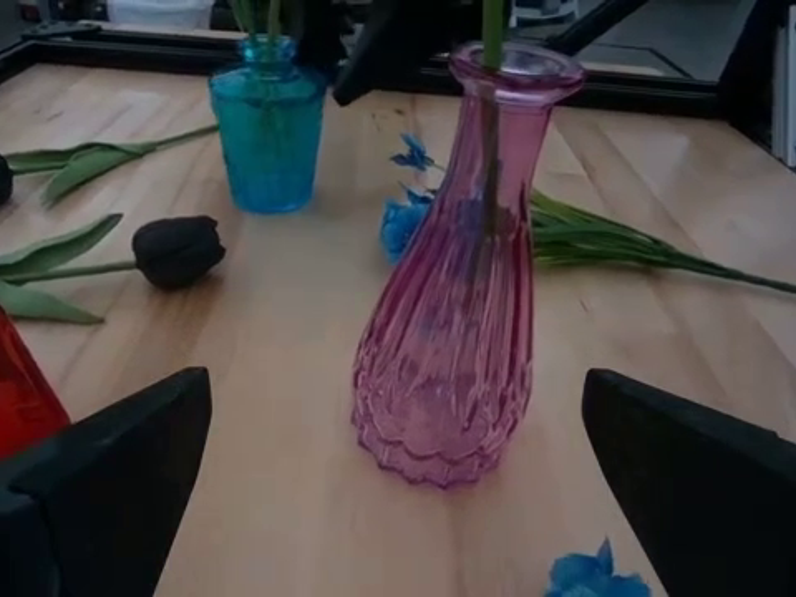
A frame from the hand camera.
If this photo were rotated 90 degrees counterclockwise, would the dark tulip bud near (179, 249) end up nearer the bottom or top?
Bottom
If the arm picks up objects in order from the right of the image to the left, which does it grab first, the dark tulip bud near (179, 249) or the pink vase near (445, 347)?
The pink vase
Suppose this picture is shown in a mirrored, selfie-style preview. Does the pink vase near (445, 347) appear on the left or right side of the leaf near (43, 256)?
Left
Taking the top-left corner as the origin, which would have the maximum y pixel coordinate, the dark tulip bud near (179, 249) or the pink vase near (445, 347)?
The pink vase
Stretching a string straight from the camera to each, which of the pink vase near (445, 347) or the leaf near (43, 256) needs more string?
The leaf
